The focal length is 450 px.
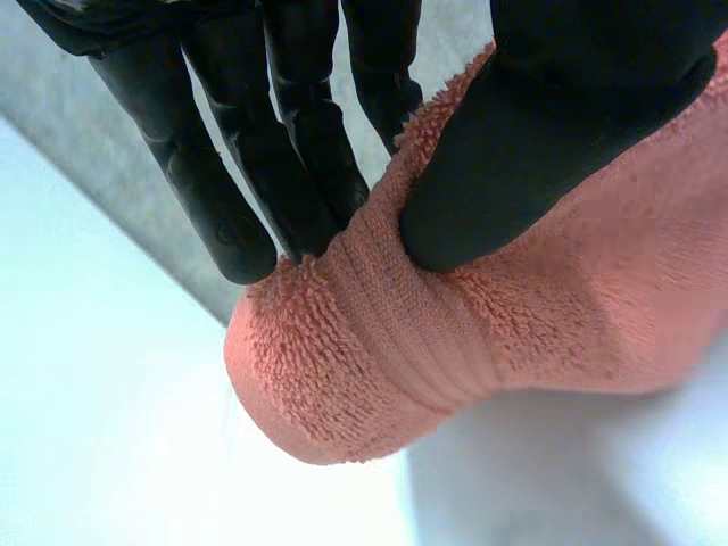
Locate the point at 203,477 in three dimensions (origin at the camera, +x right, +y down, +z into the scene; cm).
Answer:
(-17.0, 21.1, 46.6)

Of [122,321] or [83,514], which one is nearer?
[83,514]

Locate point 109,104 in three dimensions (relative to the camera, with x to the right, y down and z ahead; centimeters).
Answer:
(-37.0, -25.1, 64.2)

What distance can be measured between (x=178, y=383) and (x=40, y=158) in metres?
0.383

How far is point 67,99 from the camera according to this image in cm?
62.9

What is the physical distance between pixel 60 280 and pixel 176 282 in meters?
0.242

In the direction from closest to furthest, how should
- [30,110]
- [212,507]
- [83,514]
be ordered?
[83,514] < [212,507] < [30,110]

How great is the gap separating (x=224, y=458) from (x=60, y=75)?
1.864 ft

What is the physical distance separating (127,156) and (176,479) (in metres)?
0.476

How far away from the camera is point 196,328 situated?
0.674 metres

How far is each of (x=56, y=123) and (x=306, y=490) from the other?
2.045ft

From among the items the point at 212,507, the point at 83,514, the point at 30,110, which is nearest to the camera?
the point at 83,514

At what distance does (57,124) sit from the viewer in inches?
25.09

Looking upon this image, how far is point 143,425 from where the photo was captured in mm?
446

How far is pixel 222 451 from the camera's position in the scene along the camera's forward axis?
0.515 metres

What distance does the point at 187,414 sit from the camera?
1.686 feet

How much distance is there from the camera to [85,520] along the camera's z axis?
13.15 inches

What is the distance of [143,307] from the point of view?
0.589 metres

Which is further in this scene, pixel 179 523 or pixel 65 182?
pixel 65 182

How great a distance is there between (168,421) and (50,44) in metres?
0.540

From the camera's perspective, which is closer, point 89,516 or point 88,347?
point 89,516

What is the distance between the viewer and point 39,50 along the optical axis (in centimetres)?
60.6

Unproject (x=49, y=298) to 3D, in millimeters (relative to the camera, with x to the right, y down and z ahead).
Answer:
(-322, 22, 451)
